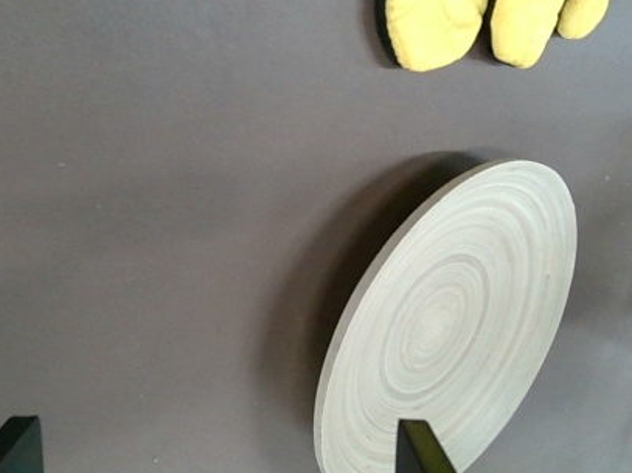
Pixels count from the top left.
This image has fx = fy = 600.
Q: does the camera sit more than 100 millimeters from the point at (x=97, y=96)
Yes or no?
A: Yes.
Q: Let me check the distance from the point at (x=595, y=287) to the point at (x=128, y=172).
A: 607 millimeters.
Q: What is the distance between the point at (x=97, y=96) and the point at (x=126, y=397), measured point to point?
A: 173 millimeters.
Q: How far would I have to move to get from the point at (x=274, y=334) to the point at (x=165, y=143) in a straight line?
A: 159 millimeters.
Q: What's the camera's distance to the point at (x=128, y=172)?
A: 291 millimeters.
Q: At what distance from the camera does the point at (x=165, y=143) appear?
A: 299 millimeters.
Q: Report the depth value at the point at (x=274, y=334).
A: 400 millimeters.
